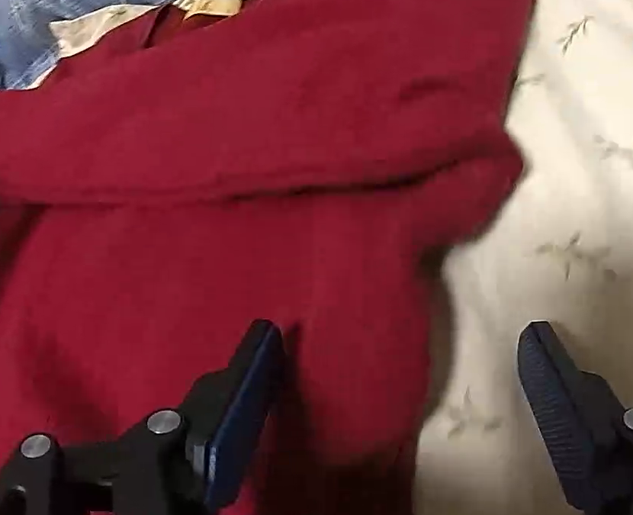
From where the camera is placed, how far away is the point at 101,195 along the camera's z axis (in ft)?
0.706

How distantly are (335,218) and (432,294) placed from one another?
0.040 meters

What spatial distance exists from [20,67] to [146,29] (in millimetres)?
288

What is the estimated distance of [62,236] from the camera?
8.54 inches

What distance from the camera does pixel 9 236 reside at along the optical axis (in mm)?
234

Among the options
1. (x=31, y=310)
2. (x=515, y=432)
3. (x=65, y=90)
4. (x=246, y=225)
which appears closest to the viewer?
(x=515, y=432)

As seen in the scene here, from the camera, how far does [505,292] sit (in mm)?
124

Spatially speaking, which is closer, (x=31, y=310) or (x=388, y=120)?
(x=388, y=120)

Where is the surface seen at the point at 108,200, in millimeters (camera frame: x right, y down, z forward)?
(-102, -25, 213)

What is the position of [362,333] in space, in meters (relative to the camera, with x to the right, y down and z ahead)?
(0.012, 0.020, 0.126)

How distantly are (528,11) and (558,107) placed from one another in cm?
7.0

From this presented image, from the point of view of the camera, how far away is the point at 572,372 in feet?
0.282

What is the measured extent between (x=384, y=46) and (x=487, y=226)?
9.1 cm

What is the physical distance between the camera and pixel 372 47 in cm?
17.9

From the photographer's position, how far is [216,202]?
0.182 m

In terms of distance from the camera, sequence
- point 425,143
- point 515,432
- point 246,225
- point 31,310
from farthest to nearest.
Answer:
1. point 31,310
2. point 246,225
3. point 425,143
4. point 515,432

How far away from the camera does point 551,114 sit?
0.148m

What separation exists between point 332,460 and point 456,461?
0.032m

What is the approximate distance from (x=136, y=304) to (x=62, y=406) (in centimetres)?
5.3

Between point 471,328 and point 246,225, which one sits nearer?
point 471,328

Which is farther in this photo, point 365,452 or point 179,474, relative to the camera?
point 365,452

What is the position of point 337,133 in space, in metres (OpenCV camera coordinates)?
(0.007, -0.044, 0.162)

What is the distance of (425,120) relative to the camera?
0.150 metres
